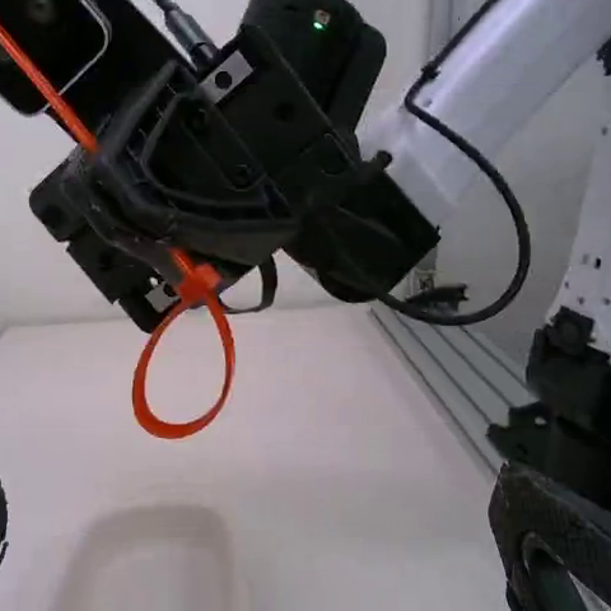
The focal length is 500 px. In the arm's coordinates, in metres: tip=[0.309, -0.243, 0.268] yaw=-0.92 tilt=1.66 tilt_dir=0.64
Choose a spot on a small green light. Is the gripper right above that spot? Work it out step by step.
Small green light: pixel (318, 21)
Where the gripper would land: below the image
Gap right in the image ~ 0.042 m
Gap up in the image ~ 0.176 m
Image right, in the arm's axes = (cos(yaw), sin(yaw)) = (cos(-0.92), sin(-0.92)) = (0.606, -0.796)
Image up, in the arm's axes = (-sin(yaw), cos(yaw)) = (0.796, 0.606)
Move = gap right * image right + gap up * image up = 0.042 * (0.606, -0.796) + 0.176 * (0.796, 0.606) = (0.166, 0.073) m
New position = tip + move = (0.309, -0.243) + (0.166, 0.073) = (0.475, -0.170) m
Distance to move = sqrt(0.166**2 + 0.073**2) = 0.181 m
Lined up (within 0.02 m)? 0.181 >= 0.02, so no
